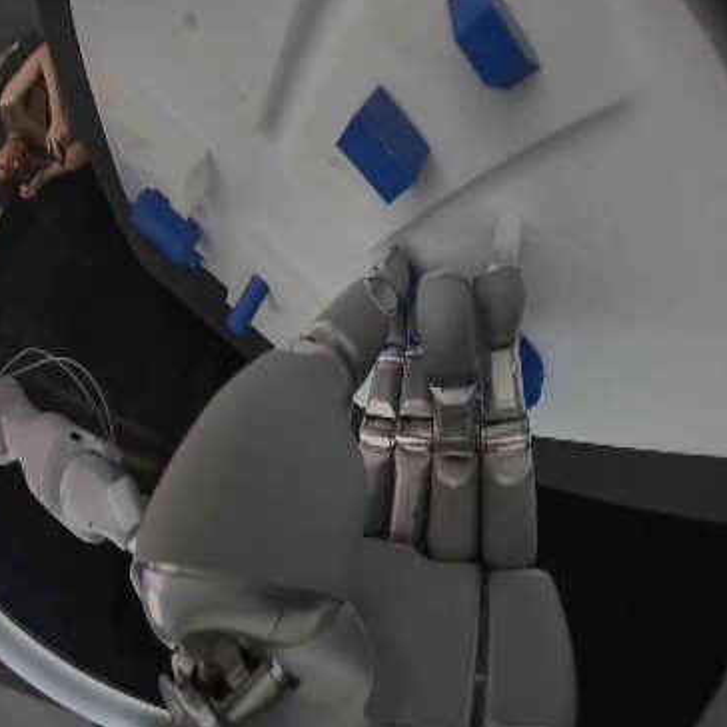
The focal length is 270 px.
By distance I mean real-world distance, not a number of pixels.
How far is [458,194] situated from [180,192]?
153 millimetres

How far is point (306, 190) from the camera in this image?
0.389ft

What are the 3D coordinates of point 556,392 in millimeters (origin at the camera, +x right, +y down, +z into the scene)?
(109, 12, 132)

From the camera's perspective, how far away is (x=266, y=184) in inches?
5.00

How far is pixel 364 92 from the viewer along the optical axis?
0.071 m

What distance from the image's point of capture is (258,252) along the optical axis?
0.607 feet

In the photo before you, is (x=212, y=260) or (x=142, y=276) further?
(x=142, y=276)

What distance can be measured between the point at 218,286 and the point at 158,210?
154mm

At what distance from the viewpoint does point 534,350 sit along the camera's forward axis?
0.116 m

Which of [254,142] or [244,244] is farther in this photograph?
[244,244]

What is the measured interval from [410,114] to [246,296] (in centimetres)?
15.5

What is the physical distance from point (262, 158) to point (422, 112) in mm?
84

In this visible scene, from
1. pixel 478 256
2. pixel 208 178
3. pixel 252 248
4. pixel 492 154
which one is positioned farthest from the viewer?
pixel 252 248

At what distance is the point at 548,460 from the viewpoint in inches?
8.07

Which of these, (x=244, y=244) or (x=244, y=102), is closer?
(x=244, y=102)

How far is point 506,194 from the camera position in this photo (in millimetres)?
75

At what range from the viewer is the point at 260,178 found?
12.5 centimetres

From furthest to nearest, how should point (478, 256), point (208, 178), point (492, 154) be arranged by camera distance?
point (208, 178) > point (478, 256) > point (492, 154)

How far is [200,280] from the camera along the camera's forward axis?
1.152ft

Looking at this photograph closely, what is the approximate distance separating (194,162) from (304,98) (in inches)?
3.24

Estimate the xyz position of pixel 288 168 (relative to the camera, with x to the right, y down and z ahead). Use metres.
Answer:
(-0.033, -0.073, 0.112)

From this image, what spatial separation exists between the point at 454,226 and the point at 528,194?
1.22 inches

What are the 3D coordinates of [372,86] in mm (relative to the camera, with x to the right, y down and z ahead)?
(4, -69, 68)
